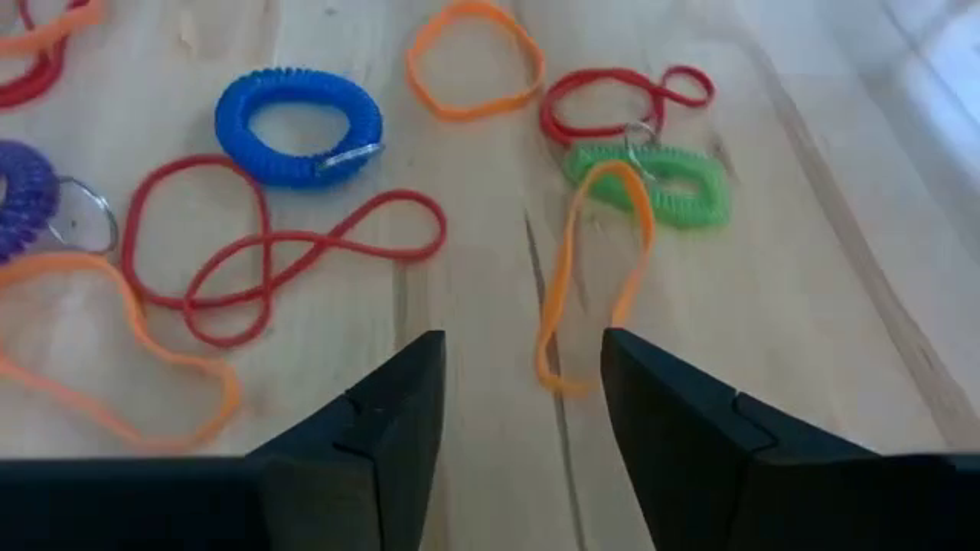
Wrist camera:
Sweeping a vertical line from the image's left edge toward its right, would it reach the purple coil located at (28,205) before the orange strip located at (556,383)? yes
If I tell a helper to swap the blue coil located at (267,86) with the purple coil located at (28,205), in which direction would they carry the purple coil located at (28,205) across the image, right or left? right
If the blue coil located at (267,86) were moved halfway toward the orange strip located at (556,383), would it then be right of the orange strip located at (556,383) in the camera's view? no
